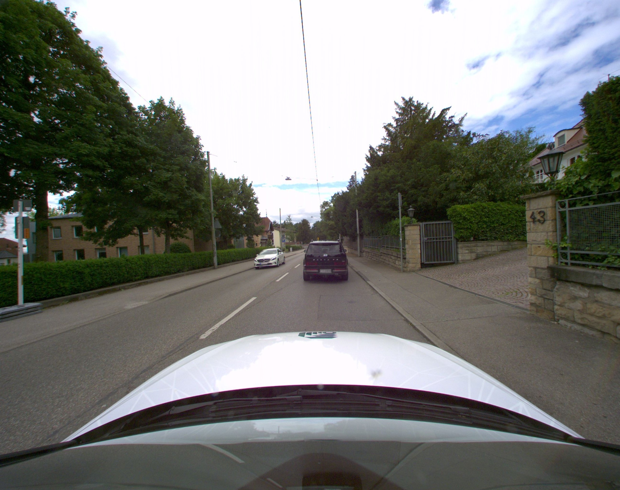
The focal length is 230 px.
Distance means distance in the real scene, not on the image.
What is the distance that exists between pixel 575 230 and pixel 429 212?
9.92 m

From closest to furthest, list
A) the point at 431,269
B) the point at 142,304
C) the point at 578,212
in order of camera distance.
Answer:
1. the point at 578,212
2. the point at 142,304
3. the point at 431,269

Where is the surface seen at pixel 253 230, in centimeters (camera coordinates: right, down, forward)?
(-797, -165, 3027)

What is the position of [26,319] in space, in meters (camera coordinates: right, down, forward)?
(-7.43, 1.93, 5.98)

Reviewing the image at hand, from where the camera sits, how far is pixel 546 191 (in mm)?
3736

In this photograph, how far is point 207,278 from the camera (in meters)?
12.3

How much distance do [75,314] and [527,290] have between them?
35.0ft

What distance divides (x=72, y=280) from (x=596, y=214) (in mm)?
13482

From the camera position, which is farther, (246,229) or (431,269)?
(246,229)

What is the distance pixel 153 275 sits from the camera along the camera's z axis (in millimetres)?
12215

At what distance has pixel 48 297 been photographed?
7671 mm

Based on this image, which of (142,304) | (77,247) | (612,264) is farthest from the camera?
(77,247)

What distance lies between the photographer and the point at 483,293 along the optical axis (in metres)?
5.86

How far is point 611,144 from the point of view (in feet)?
9.32

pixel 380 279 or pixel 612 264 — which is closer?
pixel 612 264

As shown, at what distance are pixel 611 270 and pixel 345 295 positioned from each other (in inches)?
202

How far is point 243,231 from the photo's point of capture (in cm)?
2854

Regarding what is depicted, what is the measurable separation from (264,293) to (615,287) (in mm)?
6940

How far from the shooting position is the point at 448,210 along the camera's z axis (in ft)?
34.4

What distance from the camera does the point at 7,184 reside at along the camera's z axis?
1097 centimetres

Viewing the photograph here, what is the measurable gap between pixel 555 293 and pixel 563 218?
1167 millimetres

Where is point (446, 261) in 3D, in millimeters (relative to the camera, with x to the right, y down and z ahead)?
(5842, 781, 10279)

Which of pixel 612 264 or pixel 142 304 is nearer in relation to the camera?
pixel 612 264
